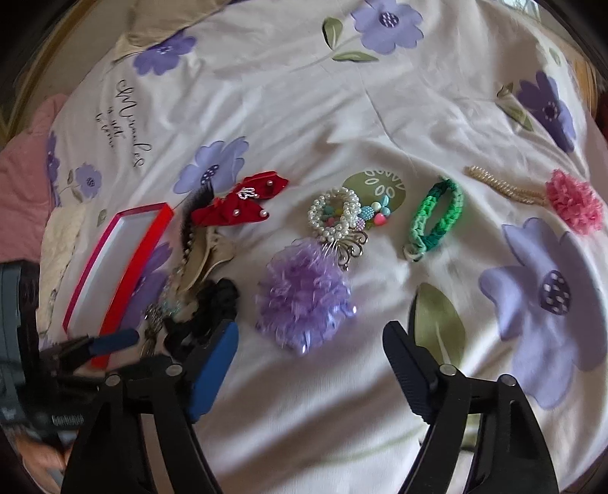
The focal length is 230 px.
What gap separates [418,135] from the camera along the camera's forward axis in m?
0.27

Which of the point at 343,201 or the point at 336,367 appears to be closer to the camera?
the point at 336,367

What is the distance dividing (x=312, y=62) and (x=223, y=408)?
0.56m

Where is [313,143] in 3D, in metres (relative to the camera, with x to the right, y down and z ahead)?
(0.008, -0.168, 0.308)

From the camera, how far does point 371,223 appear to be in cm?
21.1

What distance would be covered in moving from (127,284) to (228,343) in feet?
0.93

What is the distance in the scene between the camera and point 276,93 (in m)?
0.38

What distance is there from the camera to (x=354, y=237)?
0.672 ft

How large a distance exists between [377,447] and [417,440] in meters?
0.03

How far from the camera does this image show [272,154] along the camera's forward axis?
0.33m

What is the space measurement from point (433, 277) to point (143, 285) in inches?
14.31

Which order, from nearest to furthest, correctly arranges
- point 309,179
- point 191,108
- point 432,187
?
point 432,187, point 309,179, point 191,108

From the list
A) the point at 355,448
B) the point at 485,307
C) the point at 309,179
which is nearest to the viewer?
the point at 355,448

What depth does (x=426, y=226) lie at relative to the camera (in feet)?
0.61

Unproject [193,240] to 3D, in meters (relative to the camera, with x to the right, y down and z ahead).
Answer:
(-0.139, -0.024, 0.258)

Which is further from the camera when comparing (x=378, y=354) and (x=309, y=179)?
(x=309, y=179)

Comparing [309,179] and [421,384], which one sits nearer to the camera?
[421,384]

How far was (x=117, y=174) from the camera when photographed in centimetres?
45.5

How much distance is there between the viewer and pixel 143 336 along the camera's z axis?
0.777 ft

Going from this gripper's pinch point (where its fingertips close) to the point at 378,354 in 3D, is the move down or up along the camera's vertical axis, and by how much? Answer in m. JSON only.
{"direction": "down", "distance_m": 0.026}

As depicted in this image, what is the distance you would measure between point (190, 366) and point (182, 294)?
0.19 m

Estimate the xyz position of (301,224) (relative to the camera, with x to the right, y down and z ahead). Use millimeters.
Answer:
(-7, -38, 240)

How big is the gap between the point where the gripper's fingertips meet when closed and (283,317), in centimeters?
3.3

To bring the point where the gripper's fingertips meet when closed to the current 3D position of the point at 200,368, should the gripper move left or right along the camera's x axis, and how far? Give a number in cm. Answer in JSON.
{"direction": "left", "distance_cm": 4.1}

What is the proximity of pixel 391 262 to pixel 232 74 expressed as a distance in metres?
0.48

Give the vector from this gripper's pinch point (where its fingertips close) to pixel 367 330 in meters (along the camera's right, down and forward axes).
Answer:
(0.041, 0.013, 0.027)

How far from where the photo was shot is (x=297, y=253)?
18.0 cm
